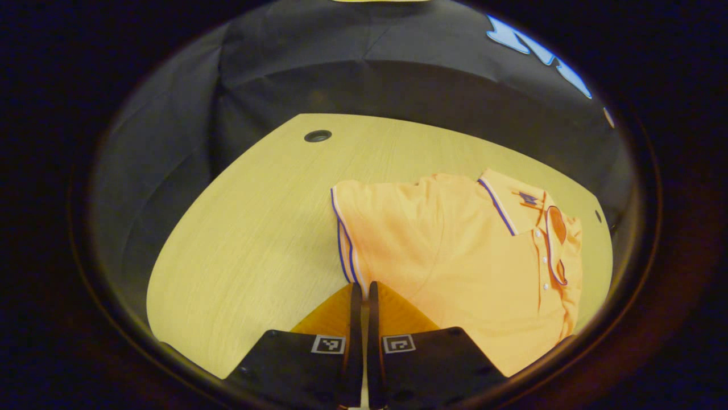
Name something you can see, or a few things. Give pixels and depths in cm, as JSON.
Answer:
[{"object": "collar", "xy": [512, 208], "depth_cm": 21.3}]

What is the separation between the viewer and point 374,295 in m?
0.120

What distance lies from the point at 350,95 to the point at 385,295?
0.493m

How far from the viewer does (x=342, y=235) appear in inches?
7.59

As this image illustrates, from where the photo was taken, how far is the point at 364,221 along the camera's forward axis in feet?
0.644

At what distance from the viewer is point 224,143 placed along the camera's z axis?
1.825 ft

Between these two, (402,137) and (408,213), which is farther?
(402,137)

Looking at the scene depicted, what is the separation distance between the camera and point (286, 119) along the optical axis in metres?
0.480

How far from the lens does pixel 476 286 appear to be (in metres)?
0.149

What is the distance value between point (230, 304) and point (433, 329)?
207 millimetres

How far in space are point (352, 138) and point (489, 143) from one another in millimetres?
351

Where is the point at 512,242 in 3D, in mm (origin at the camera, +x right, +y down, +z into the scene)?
(194, 47, 180)

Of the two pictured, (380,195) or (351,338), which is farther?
(380,195)

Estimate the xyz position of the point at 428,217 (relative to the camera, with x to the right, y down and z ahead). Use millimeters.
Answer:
(73, 8, 203)

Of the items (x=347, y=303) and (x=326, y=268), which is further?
(x=326, y=268)

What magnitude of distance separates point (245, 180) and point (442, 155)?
0.358 meters

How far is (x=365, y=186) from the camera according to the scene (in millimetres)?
232

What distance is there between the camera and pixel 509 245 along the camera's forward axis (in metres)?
0.177
